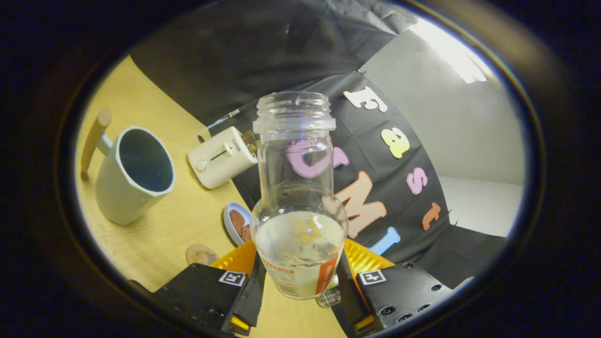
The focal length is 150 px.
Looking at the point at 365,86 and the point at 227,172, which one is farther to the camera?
the point at 365,86

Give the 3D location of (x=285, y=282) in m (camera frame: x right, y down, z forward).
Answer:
(-0.014, 0.092, 0.087)

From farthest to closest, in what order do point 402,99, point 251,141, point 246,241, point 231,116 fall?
point 402,99 → point 231,116 → point 251,141 → point 246,241

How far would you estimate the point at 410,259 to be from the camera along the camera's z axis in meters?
0.770

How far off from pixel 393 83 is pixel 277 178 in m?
1.690

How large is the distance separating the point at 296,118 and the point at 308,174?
0.032m

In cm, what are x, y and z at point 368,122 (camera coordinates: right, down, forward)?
(47.5, -44.5, 100.7)

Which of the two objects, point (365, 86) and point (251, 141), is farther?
point (365, 86)

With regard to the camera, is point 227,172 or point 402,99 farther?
point 402,99

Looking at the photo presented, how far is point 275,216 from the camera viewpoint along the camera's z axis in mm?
81

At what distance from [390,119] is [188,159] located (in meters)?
1.356

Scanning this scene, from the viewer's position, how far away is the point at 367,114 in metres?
1.029

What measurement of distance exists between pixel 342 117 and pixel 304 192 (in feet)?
3.465

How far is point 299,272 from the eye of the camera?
0.256 ft

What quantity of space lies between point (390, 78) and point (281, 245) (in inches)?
68.23

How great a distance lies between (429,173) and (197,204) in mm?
1504

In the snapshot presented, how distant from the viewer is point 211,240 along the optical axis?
0.247m

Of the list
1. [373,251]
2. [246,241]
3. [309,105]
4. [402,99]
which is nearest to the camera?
[309,105]

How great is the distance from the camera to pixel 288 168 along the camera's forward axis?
0.076 m

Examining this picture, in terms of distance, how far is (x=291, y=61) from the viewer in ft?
2.218

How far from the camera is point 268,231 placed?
81 mm

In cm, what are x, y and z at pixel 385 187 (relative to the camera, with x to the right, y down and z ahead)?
(52.0, 9.3, 88.6)

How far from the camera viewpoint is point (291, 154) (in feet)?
0.242
